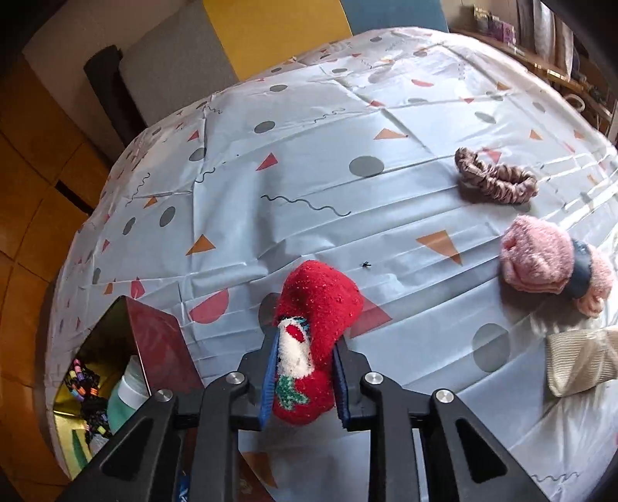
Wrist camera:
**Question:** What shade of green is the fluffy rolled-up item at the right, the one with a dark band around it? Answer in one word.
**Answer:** Pink

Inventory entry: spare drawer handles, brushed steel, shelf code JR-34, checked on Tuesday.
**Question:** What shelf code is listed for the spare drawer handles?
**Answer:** The shelf code listed is JR-34.

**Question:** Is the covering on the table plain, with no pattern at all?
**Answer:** No, it is printed with circles, triangles and wavy lines.

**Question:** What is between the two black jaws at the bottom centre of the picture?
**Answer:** It is a bundled red fabric item with a white and green design on it.

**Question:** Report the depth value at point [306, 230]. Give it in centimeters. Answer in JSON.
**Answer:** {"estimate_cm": 17.4}

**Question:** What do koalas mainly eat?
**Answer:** Koalas mainly eat eucalyptus leaves.

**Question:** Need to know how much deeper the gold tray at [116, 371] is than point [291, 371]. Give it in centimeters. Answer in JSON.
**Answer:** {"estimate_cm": 7.4}

